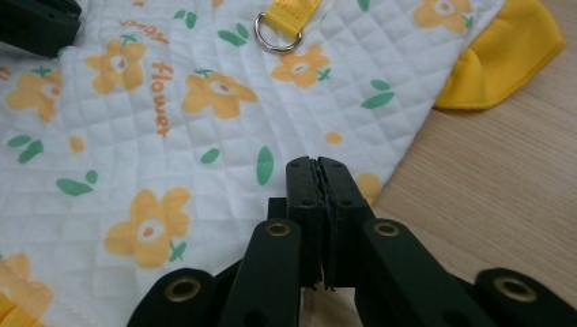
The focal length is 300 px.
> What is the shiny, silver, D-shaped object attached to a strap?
A metal ring
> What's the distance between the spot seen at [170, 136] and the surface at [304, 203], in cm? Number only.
6.8
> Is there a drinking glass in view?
No, there is no drinking glass in view.
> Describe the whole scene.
A white quilted fabric item printed with orange flowers and green leaves lies on a light wood-grain surface. It has yellow fabric parts and a yellow strap holding a metal ring. A black gripper reaches in from the bottom, and another dark object is at the top left.
